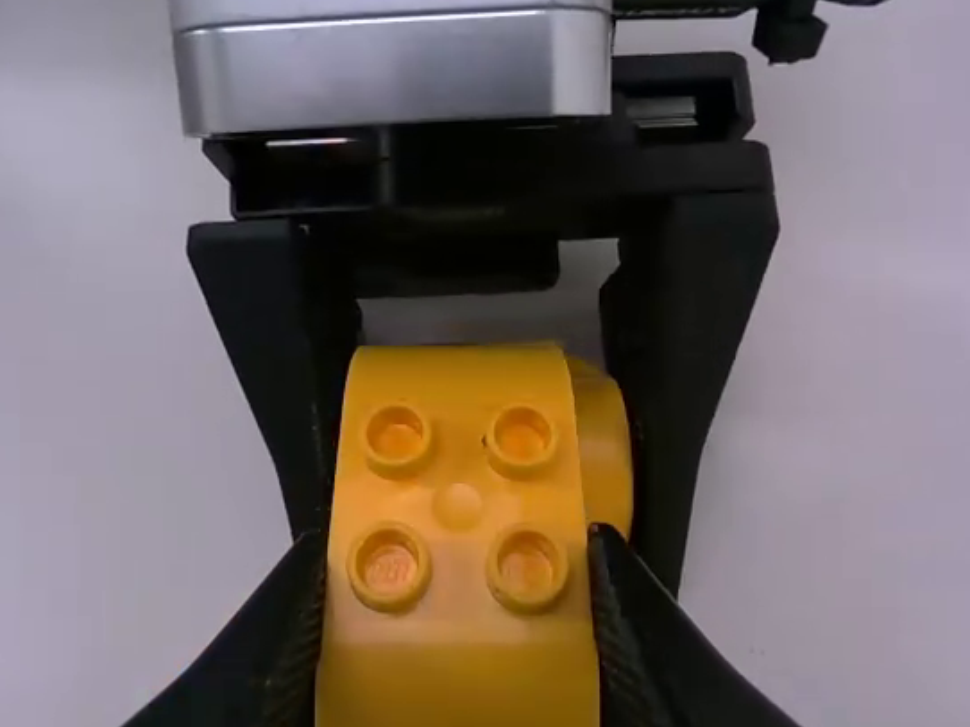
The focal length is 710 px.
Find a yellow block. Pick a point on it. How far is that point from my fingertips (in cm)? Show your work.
Where the fingertips would meet: at (456, 568), depth ≈ 9.5 cm
Yellow block: at (467, 495), depth ≈ 8.8 cm
Forward = object depth − fingertip depth = 8.8 − 9.5 = -0.7 cm
Right of the fingertips ≈ 0.1 cm
Down from the fingertips ≈ -1.2 cm
Total distance = √(forward² + right² + down²) = √((-0.7)² + 0.1² + (-1.2)²) = 1.4 cm
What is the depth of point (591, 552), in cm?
8.3
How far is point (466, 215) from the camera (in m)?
0.124
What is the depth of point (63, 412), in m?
0.180
